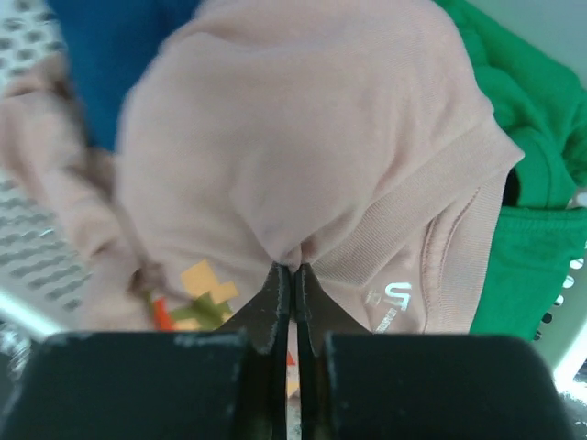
How far into the scene is the surface at column 490, row 255, counting from the camera? (Unit: centimetres)
=> 16.8 cm
Would you say the surface at column 57, row 185 lies more than 30 cm from where the camera is? Answer yes or no.
=> no
What's the z-distance of the surface at column 318, row 252 from the camera? (Unit: centimetres)
=> 13.6 cm
Depth to the surface at column 366, row 223, please. (Unit: centimetres)
=> 14.1 cm
So how far away from us is the surface at column 174, row 185 in this picture? (Unit: centimetres)
=> 14.4 cm
Could you estimate how far the surface at column 480, row 207 is from the camera? (Unit: centimetres)
=> 15.4 cm
